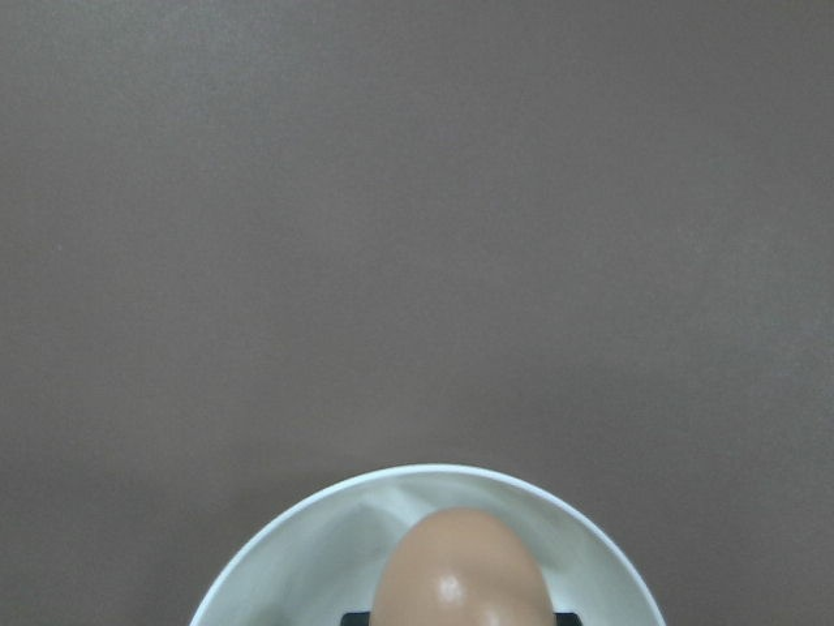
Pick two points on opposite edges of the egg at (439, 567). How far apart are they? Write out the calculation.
Physical size ≈ 3.5 cm
Edge pixels: (386, 567), (538, 567)
Apparent size = 538 − 386 = 152 px
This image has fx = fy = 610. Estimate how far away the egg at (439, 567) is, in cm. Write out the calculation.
Depth = focal length × physical size ÷ apparent size = 610 × 3.5 ÷ 152 = 14.0 cm
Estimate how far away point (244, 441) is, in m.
0.184
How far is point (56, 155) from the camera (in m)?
0.188
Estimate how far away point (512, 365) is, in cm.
19.1
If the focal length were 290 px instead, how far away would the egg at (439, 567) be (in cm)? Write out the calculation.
Depth = focal length × physical size ÷ apparent size = 290 × 3.5 ÷ 152 = 6.7 cm
